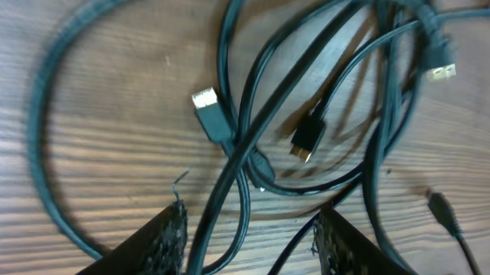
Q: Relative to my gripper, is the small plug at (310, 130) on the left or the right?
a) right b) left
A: a) right
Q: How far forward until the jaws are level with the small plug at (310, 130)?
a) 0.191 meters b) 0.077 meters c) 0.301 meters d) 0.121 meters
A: b) 0.077 meters
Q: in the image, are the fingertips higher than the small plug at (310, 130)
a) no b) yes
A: a) no
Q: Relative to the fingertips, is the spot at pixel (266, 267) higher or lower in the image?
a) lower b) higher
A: a) lower
